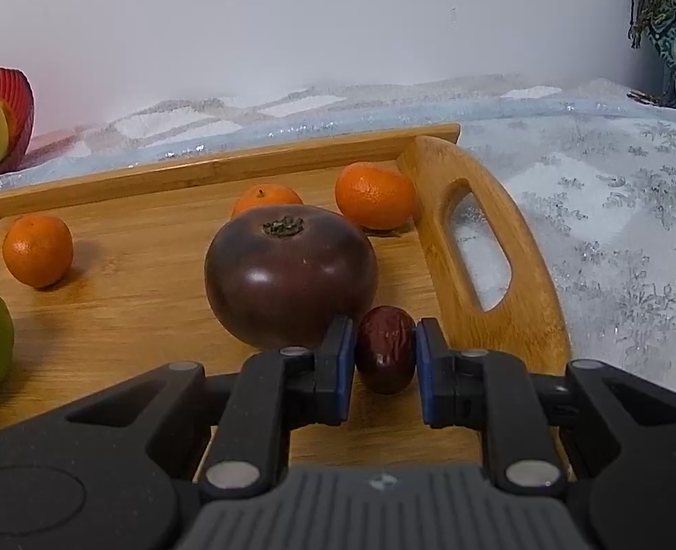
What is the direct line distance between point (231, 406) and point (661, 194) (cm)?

about 29.5 cm

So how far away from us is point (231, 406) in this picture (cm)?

about 8.0 cm

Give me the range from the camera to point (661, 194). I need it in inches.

about 10.6 in

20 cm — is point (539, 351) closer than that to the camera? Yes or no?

yes

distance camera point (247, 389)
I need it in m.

about 0.086 m

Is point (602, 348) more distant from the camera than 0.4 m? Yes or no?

no

